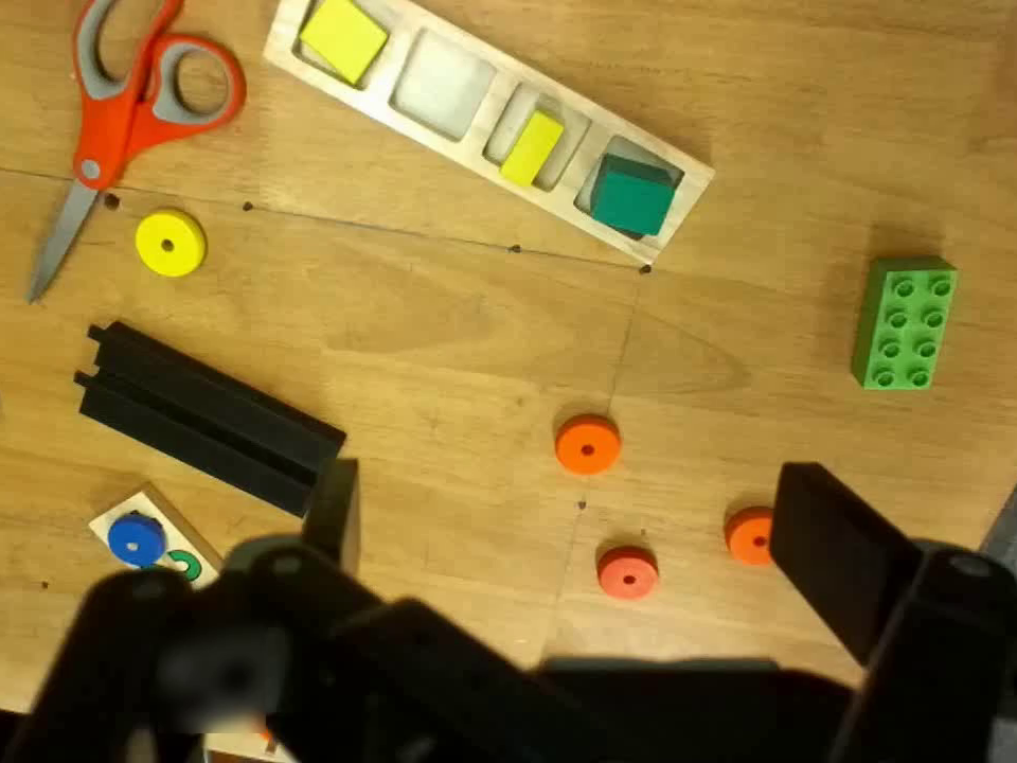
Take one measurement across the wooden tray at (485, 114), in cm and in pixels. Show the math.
Physical span ≈ 5.3 cm
Edge pixels: (456, 162), (513, 57)
Span in the image = √((513 - 456)² + (162 - 57)²) = 119 px
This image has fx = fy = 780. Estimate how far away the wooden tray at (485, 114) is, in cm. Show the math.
Distance = focal length × physical span / span in the image = 780 × 5.3 / 119 = 34.7 cm
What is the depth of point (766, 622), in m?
0.50
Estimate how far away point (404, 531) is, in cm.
50.3
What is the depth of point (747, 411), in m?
0.43
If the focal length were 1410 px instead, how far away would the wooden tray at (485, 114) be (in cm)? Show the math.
Distance = focal length × physical span / span in the image = 1410 × 5.3 / 119 = 62.8 cm
